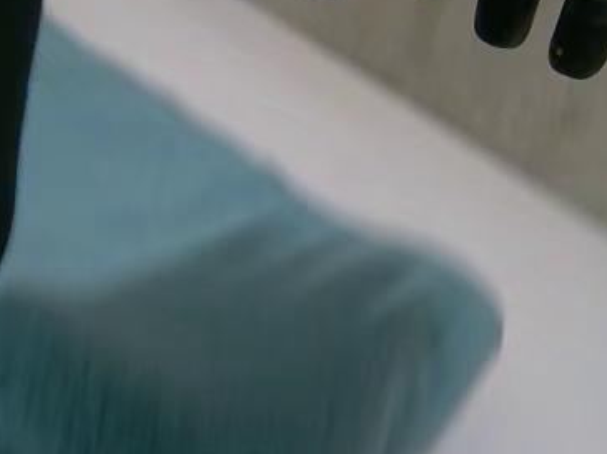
**Question:** How far away from the viewer does the surface at (504, 82) sit? Round it. Reply in plain English.
**Answer:** The surface at (504, 82) sits about 0.63 m away.

**Question:** In this picture, how far from the camera is the surface at (177, 57)? Round it. Reply in plain English.
**Answer:** Around 0.59 m.

**Question:** Has the surface at (604, 215) got more than 0.4 m of space between it and the camera? Write 1 for yes and 0 for no.
**Answer:** 1

**Question:** Seen from the camera, which is farther off, the surface at (451, 10) or the surface at (539, 315)? Reply in plain English.
**Answer:** The surface at (451, 10) is more distant.

**Question:** The surface at (398, 78) or the surface at (604, 70): which one is farther away from the camera? Reply in plain English.
**Answer:** The surface at (398, 78), it's more distant.

**Question:** Estimate the distance that separates the surface at (604, 215) and the surface at (604, 70). Round it. Reply in plain English.
**Answer:** It comes to 0.13 m.

